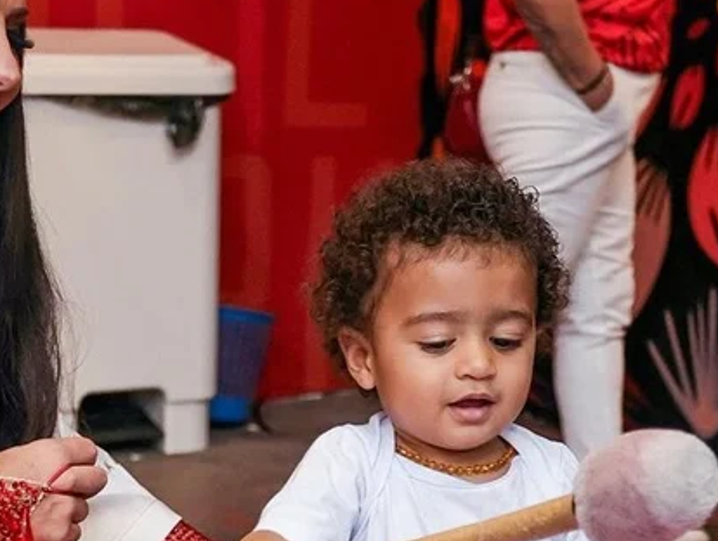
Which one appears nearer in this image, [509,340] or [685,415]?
[509,340]

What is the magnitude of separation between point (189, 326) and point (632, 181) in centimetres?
101

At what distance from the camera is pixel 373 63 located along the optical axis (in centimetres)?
354

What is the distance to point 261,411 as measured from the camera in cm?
345

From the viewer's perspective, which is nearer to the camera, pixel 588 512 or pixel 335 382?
pixel 588 512

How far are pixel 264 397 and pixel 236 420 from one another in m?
0.23

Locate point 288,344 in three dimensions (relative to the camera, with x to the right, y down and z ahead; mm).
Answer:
(-175, 184, 3572)

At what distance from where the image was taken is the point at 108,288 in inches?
116

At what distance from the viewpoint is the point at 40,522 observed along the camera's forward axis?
115 cm

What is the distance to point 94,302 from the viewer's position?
116 inches

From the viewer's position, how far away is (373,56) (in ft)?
11.6

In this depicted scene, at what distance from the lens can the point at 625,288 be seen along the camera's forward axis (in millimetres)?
2557

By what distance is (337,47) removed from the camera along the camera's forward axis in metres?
3.49

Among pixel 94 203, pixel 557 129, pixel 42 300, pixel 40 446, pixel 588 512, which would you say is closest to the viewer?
pixel 588 512

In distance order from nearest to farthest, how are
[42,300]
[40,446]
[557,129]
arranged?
[40,446] → [42,300] → [557,129]

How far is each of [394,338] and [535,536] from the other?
14.3 inches

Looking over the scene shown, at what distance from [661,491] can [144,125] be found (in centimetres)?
227

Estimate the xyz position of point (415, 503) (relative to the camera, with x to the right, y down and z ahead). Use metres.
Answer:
(0.05, 0.19, 1.19)

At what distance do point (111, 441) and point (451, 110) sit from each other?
1020 millimetres

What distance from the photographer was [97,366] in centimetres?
298

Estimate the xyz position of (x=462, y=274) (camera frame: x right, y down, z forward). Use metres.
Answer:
(0.08, 0.00, 1.17)

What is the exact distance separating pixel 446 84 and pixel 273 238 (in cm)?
58

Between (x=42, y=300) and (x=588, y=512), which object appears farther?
(x=42, y=300)
